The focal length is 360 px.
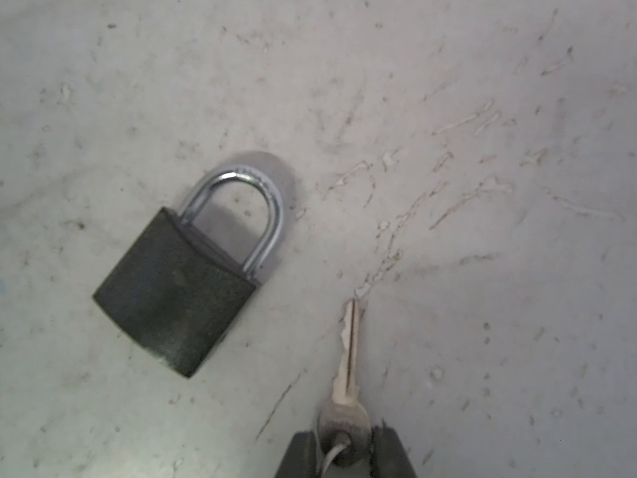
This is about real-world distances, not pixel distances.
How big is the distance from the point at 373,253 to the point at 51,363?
3.72 inches

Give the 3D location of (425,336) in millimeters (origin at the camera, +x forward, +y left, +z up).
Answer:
(100, -30, -26)

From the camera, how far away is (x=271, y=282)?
0.104 metres

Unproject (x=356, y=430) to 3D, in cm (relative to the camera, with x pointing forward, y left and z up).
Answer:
(9.6, -1.0, -4.8)

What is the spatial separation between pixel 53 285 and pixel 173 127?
54 millimetres

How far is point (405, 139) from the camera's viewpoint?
0.343ft

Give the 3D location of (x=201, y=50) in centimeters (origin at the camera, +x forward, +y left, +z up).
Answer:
(11.0, 3.4, 5.2)

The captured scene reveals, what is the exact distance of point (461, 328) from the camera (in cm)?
10.0

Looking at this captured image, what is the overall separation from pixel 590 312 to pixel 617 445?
0.035 metres

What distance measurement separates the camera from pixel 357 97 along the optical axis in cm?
10.6

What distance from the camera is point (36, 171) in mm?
110

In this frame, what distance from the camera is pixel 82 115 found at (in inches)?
4.35

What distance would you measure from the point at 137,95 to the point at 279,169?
46 millimetres

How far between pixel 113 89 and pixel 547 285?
0.136 m

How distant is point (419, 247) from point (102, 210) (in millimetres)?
91

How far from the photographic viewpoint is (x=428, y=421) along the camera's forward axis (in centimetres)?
9.9

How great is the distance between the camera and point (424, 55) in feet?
0.347

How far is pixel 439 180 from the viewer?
0.338 feet
